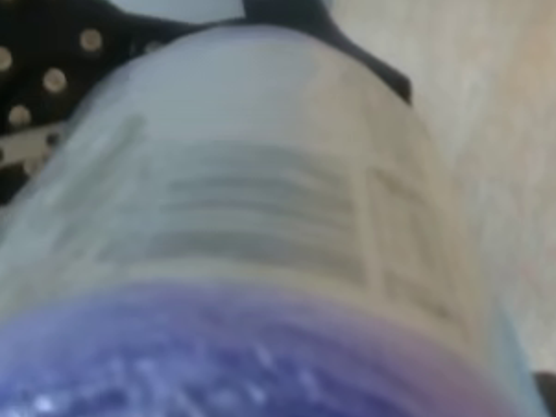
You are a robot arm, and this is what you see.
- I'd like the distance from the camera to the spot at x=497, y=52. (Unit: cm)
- about 34.2 cm
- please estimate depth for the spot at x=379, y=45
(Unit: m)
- about 0.385 m
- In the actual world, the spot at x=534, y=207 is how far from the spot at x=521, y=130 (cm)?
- about 2.4 cm
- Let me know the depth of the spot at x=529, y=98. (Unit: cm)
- about 33.5 cm
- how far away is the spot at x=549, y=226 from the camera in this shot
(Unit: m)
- about 0.334 m
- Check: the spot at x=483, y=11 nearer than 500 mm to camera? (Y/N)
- Y
